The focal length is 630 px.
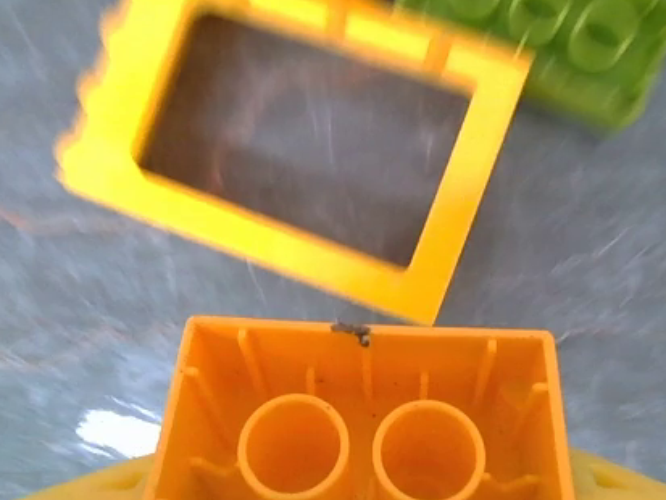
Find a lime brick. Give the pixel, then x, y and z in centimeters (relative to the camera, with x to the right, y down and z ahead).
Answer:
(555, 28), at (5.3, -5.3, 14.6)

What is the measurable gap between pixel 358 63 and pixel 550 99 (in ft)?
0.175

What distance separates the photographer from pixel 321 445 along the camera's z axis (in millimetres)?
79

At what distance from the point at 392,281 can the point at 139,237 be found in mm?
83

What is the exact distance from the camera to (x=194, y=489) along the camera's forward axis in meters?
0.077

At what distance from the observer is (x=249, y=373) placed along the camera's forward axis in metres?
0.084

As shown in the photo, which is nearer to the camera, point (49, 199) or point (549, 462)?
point (549, 462)

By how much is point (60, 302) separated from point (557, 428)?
161 millimetres

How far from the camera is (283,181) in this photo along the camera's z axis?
0.179m

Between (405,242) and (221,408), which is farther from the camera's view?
(405,242)

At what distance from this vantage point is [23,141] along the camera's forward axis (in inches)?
7.59

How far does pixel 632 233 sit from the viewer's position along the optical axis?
0.163m

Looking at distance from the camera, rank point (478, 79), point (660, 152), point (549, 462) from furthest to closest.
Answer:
point (660, 152) → point (478, 79) → point (549, 462)

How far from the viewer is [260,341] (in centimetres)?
8.1

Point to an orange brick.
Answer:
(358, 465)

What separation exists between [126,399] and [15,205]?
0.220 feet

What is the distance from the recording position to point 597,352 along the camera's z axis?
16.4 centimetres

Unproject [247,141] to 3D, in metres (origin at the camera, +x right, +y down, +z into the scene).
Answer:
(-0.024, -0.031, 0.181)

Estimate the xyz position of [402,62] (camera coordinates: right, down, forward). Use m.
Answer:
(0.016, -0.043, 0.142)
